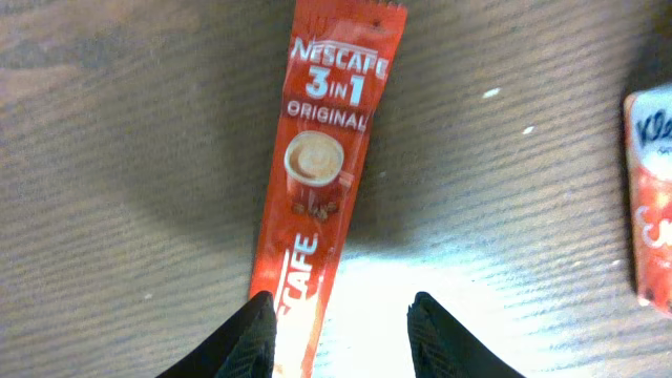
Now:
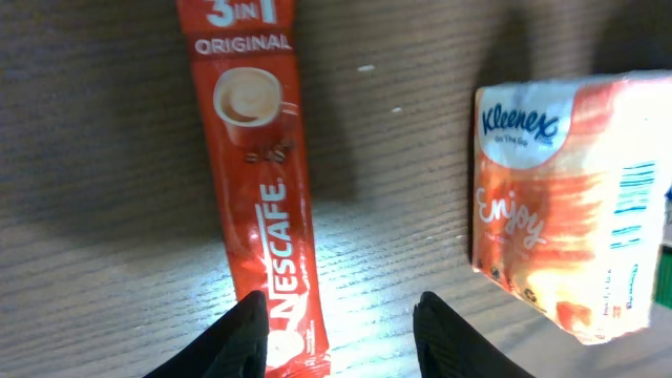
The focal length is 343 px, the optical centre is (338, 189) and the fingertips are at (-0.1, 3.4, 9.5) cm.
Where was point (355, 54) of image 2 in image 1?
[479, 79]
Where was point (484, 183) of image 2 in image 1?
[647, 201]
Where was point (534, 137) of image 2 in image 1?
out of view
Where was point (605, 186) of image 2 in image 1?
out of view
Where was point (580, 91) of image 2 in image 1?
out of view
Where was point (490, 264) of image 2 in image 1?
[666, 295]
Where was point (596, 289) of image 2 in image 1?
out of view
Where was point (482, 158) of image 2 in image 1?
[641, 172]
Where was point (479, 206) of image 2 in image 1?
[642, 227]
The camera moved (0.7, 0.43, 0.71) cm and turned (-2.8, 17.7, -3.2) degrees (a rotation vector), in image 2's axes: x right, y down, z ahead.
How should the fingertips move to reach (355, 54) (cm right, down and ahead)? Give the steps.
In image 1: (479, 79)
Lens distortion: small
Corrected for the turn = (479, 79) rotated by (2.8, -17.7, 3.2) degrees = (373, 74)
Shift in y = 74 - 54 = 20 px
Pixels from centre = 74 - 189 = -115 px
Depth = (focal length * move down - pixels from centre * move ahead) / shift = (343 * 0.43 - (-115) * 0.71) / 20 = (147.49 - (-81.65)) / 20 = 229.14 / 20 = 11.5 cm
Right of the camera = (x - centre x) * depth / focal length = (355 - 338) * 11.5 / 343 = 0.6 cm
Down from the camera = (y - centre y) * depth / focal length = (54 - 189) * 11.5 / 343 = -4.5 cm
Offset = (right, down, depth) - fingertips = (0.6, -4.5, 11.5) - (-0.1, 3.4, 9.5) = (0.7, -7.9, 2.0) cm
Between the fingers? no
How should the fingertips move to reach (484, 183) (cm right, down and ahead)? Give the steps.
In image 1: (647, 201)
Lens distortion: small
Corrected for the turn = (647, 201) rotated by (2.8, -17.7, 3.2) degrees = (492, 195)
Shift in y = 195 - 183 = 12 px
Pixels from centre = 195 - 189 = 6 px
Depth = (focal length * move down - pixels from centre * move ahead) / shift = (343 * 0.43 - 6 * 0.71) / 12 = (147.49 - 4.26) / 12 = 143.23 / 12 = 11.9 cm
Right of the camera = (x - centre x) * depth / focal length = (484 - 338) * 11.9 / 343 = 5.1 cm
Down from the camera = (y - centre y) * depth / focal length = (183 - 189) * 11.9 / 343 = -0.2 cm
Offset = (right, down, depth) - fingertips = (5.1, -0.2, 11.9) - (-0.1, 3.4, 9.5) = (5.2, -3.6, 2.4) cm
Between the fingers? no
